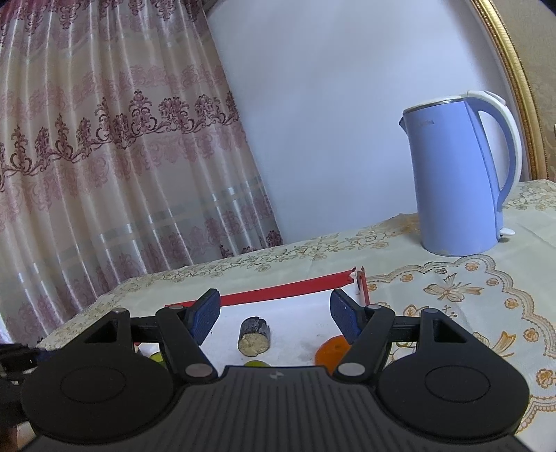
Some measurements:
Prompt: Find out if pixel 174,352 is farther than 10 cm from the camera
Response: No

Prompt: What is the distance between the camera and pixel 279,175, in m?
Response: 1.285 m

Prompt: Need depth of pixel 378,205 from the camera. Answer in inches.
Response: 40.1 in

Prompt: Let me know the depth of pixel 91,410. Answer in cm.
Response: 3.5 cm

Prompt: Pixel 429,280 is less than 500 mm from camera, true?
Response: Yes

